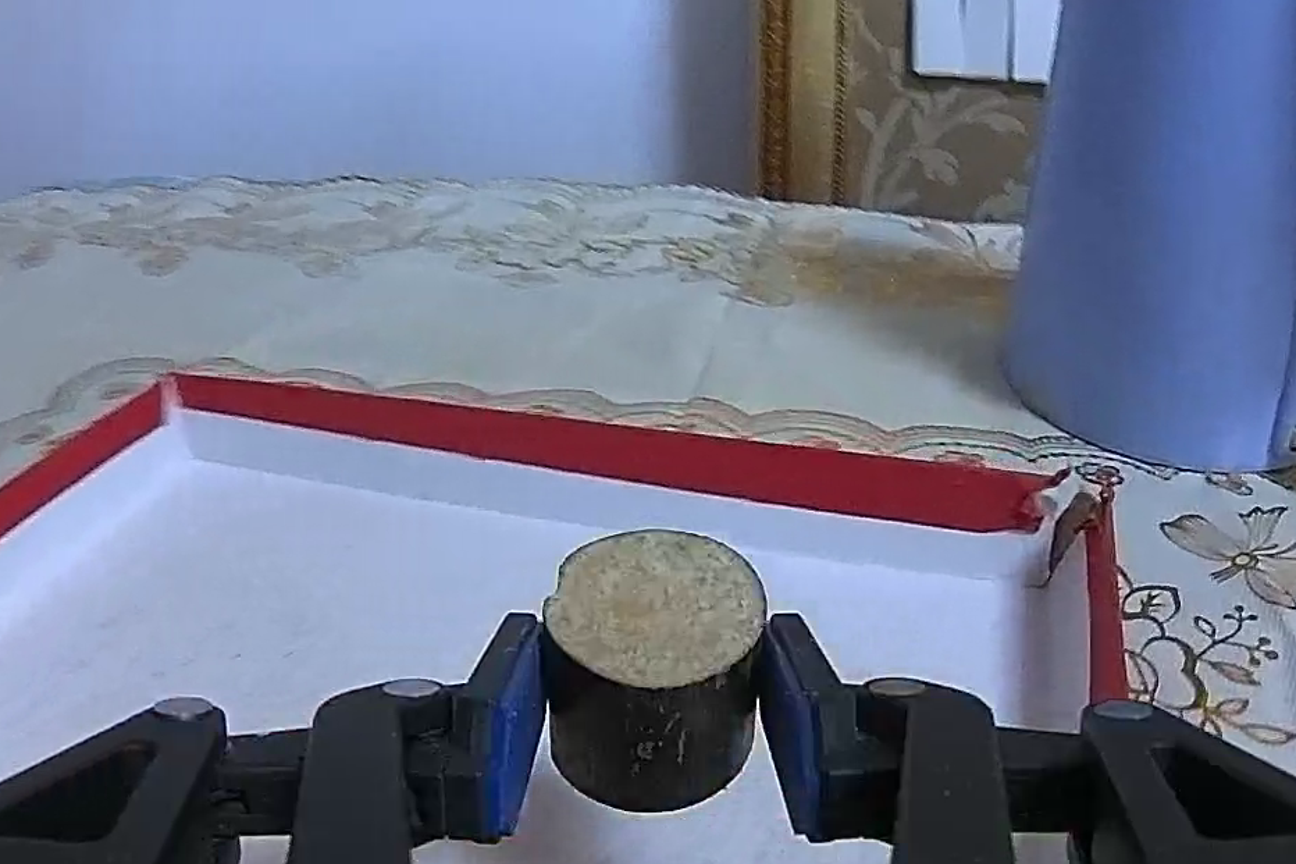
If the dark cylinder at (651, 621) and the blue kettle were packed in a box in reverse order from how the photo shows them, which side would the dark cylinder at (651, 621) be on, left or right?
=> Right.
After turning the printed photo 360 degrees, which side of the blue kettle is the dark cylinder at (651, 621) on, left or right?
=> Left.
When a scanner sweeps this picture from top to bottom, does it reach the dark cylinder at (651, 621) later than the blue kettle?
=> Yes.
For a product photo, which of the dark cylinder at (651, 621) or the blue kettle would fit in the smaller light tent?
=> The dark cylinder.
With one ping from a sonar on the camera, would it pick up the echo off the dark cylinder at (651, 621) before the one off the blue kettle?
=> Yes.
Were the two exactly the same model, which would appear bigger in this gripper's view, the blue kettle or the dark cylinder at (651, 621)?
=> The dark cylinder.
